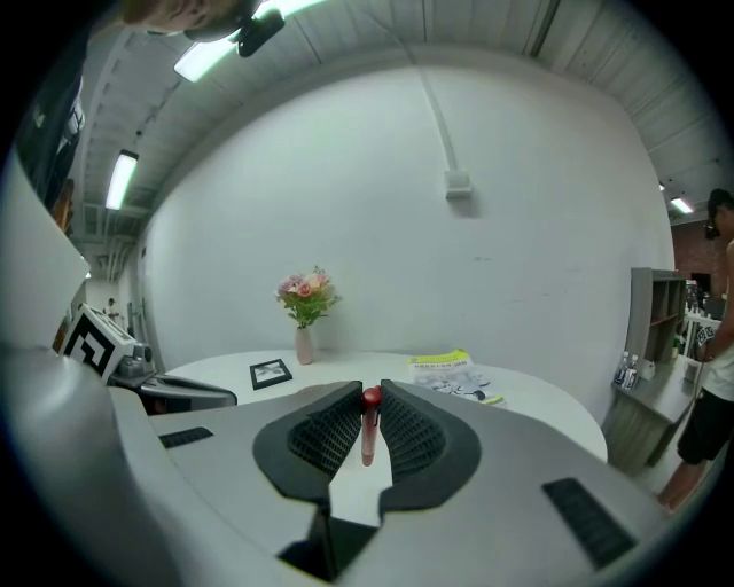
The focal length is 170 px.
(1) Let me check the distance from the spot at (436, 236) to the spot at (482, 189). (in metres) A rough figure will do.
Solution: 0.27 metres
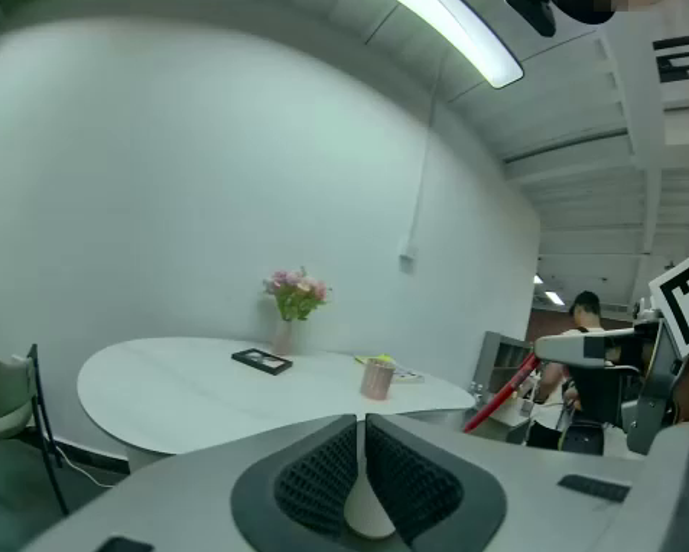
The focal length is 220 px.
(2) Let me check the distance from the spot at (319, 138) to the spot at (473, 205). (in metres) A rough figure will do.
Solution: 1.19 metres
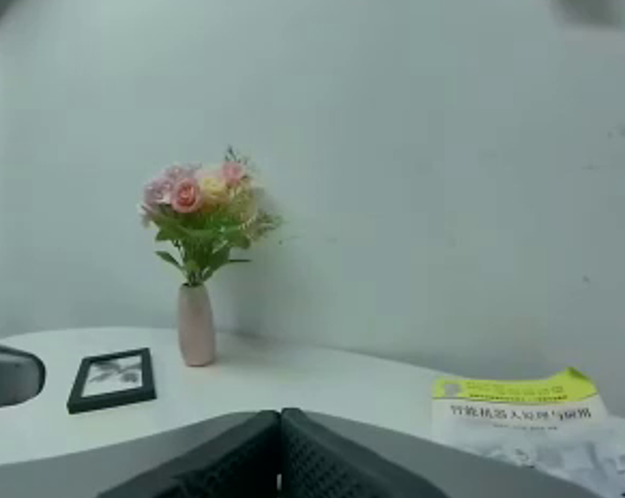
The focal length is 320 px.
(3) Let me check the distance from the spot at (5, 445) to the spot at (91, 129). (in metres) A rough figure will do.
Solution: 0.81 metres
